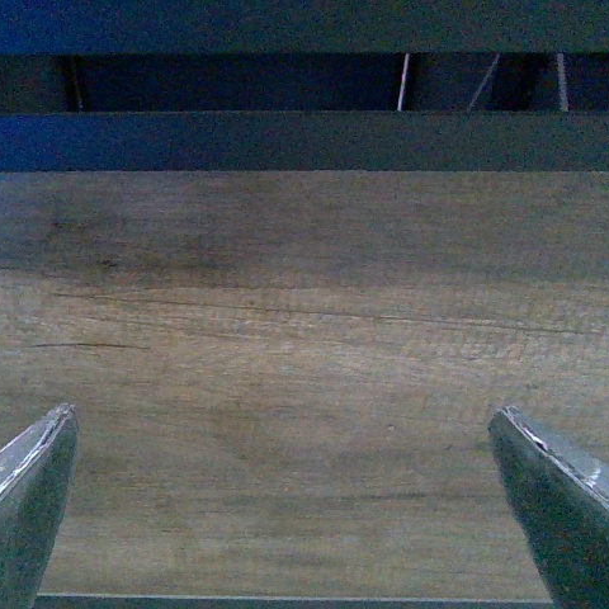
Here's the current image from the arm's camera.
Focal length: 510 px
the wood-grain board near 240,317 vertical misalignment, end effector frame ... Down 3.1 in.
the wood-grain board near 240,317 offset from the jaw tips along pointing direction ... 6.8 in.
